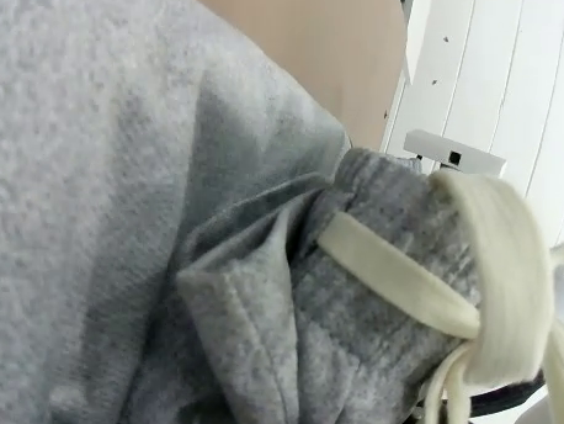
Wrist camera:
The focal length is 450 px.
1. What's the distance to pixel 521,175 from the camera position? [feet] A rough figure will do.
5 ft
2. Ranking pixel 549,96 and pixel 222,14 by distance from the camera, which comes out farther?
Pixel 549,96
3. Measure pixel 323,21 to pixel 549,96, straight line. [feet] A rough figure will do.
5 ft
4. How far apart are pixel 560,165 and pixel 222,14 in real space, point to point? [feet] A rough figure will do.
5 ft
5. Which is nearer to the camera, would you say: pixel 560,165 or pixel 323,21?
Pixel 323,21
